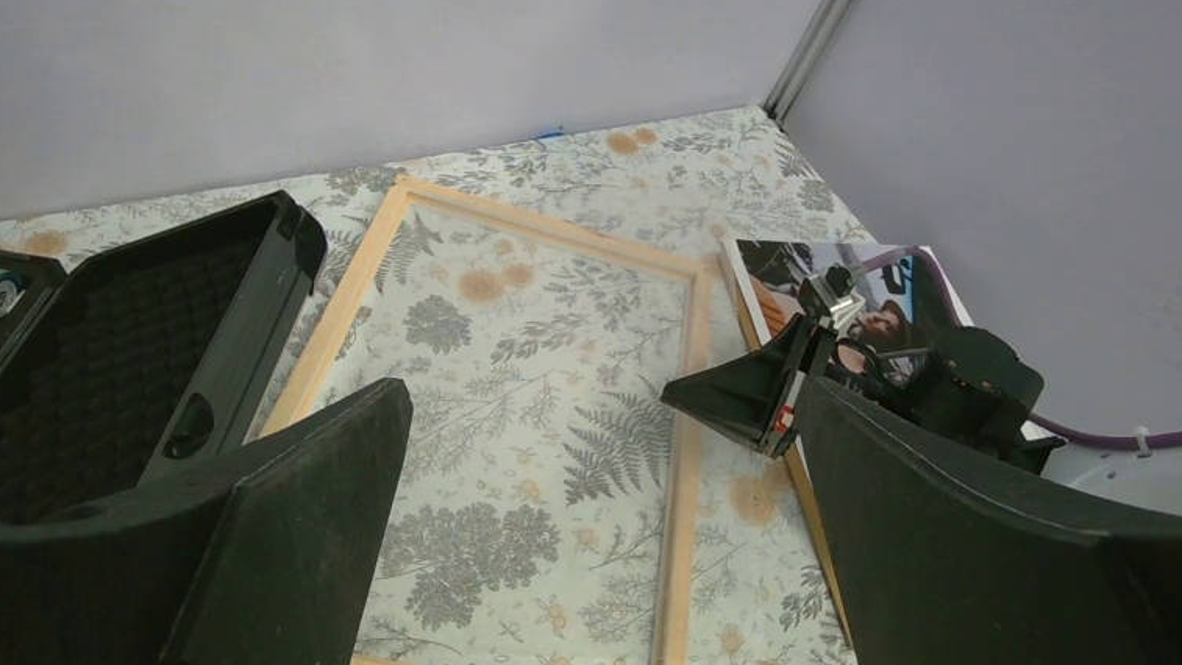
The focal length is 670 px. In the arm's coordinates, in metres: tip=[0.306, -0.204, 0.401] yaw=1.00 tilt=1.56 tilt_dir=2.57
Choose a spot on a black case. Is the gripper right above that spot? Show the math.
Black case: pixel (114, 387)
Going straight down, the gripper lands: below the picture
Gap right in the picture ≈ -0.231 m
Gap up in the picture ≈ 0.132 m
Picture right, in the arm's axes = (cos(yaw), sin(yaw)) = (cos(1.00), sin(1.00)) = (0.540, 0.841)
Picture up, in the arm's axes = (-sin(yaw), cos(yaw)) = (-0.841, 0.540)
Move = gap right * picture right + gap up * picture up = -0.231 * (0.540, 0.841) + 0.132 * (-0.841, 0.540) = (-0.236, -0.123) m
New position = tip + move = (0.306, -0.204) + (-0.236, -0.123) = (0.070, -0.327) m
Distance to move = sqrt((-0.236)^2 + (-0.123)^2) = 0.266 m
Lined up (within 0.02 m)? 0.266 >= 0.02, so no
